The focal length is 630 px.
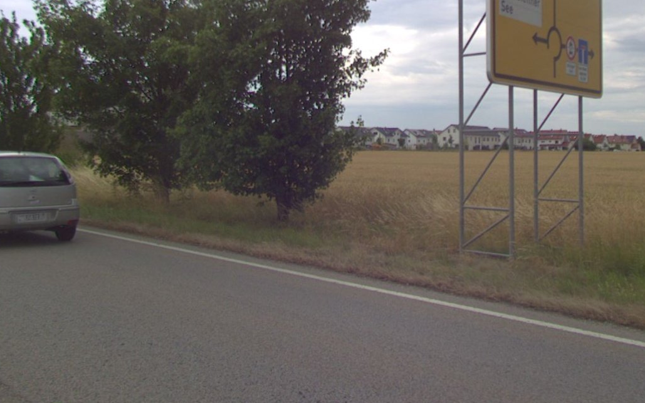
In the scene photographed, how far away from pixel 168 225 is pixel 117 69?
6140 millimetres

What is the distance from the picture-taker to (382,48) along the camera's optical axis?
12.4m

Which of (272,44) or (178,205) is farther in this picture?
(178,205)

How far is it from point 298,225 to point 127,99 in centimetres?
562

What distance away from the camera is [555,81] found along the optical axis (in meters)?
8.41

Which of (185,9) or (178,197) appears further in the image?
(178,197)

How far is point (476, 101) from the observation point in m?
8.08

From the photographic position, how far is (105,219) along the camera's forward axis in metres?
8.87

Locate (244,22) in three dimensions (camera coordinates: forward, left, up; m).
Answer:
(12.12, 1.52, 3.41)

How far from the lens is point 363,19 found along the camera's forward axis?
1309 cm

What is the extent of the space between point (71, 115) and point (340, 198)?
7259mm

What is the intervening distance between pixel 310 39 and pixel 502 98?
16.0 feet

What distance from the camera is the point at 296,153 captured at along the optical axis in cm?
1207

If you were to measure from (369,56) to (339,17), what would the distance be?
1088mm

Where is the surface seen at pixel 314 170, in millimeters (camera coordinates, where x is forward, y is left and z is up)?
(12194, 142, 602)

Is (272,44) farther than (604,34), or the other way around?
(272,44)

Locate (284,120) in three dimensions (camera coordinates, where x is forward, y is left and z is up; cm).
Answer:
(1184, 72, 149)

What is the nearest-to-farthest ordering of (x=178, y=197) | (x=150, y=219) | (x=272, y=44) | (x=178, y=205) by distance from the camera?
(x=272, y=44)
(x=150, y=219)
(x=178, y=205)
(x=178, y=197)

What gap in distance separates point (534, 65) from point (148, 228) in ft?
23.8

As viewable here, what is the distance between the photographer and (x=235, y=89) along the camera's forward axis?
11.4 meters

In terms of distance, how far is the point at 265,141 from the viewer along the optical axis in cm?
1095

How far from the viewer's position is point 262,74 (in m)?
12.2

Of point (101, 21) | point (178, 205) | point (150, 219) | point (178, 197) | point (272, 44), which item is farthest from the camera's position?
point (178, 197)
